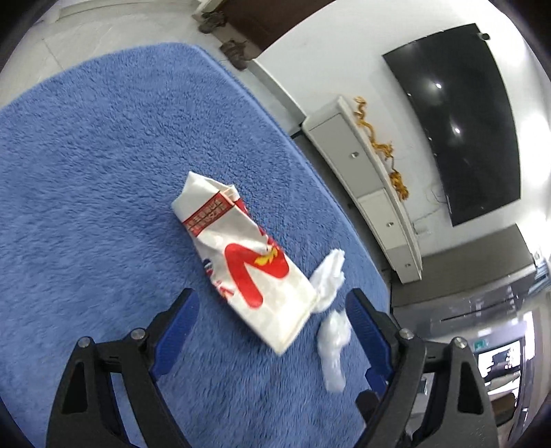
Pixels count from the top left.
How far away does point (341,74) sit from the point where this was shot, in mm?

Roughly 1067 mm.

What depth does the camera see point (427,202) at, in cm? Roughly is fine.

Roughly 148 cm.

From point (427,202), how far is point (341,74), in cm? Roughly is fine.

Roughly 126 cm.

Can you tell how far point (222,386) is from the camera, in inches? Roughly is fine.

Roughly 5 in.

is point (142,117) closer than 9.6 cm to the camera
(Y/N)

N.

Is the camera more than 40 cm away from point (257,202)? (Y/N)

N.

